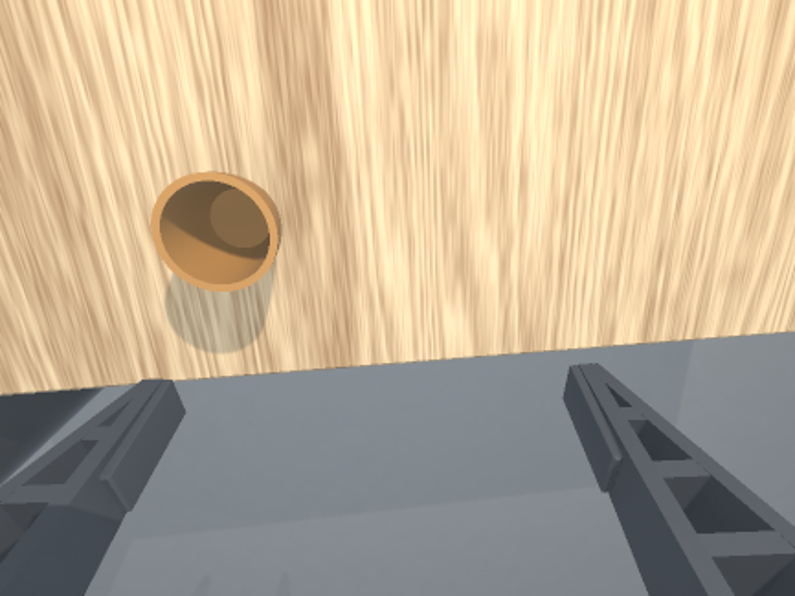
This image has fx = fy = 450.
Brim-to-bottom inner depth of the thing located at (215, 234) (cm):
3.9
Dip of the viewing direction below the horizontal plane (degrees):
71
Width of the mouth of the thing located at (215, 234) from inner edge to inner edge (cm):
3.9
